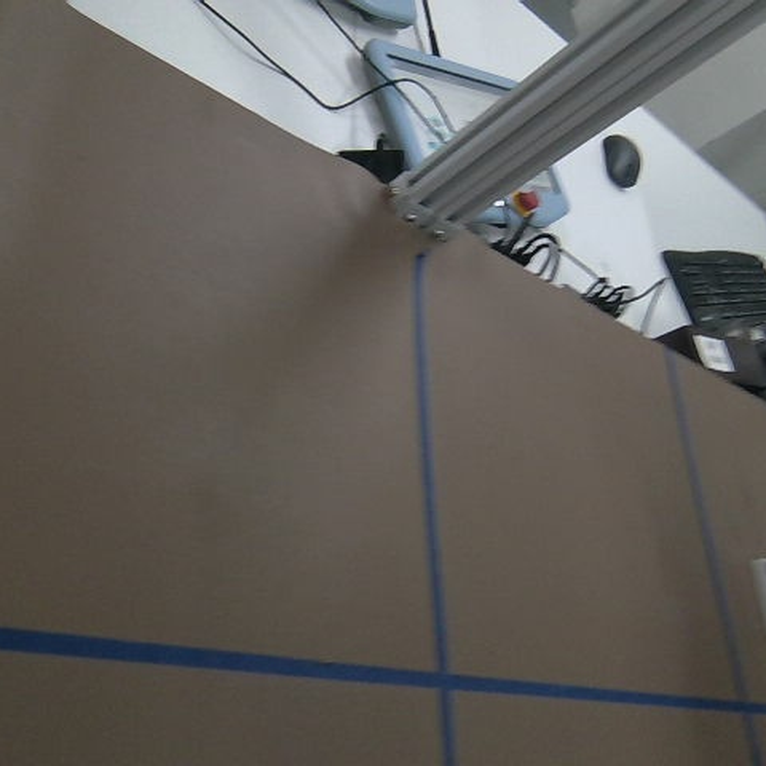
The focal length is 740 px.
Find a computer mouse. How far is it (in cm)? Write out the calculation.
Location: (619, 150)
Edges: (622, 136), (622, 187)
Apparent size = 187 − 136 = 51 px
Physical size ≈ 8.8 cm
Depth = focal length × physical size ÷ apparent size = 740 × 8.8 ÷ 51 = 127.7 cm
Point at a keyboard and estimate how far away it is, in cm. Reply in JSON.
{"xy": [726, 288], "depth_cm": 134.0}
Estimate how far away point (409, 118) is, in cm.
83.7
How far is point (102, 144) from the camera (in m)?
0.470
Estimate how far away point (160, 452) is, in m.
0.425
